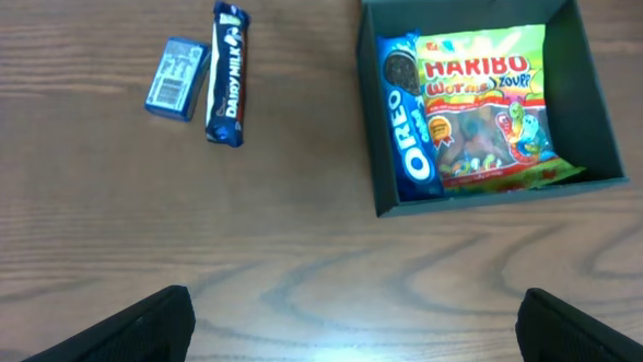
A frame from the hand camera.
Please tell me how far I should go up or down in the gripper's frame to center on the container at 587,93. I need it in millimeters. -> up 4
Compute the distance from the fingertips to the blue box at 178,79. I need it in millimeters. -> 320
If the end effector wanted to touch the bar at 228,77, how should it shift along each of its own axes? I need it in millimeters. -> left 119, up 13, forward 276
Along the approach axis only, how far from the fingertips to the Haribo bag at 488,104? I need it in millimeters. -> 284
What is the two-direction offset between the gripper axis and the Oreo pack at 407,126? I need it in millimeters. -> right 49, down 24
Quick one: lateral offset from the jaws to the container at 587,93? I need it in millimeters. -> right 213
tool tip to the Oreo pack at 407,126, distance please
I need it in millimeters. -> 246
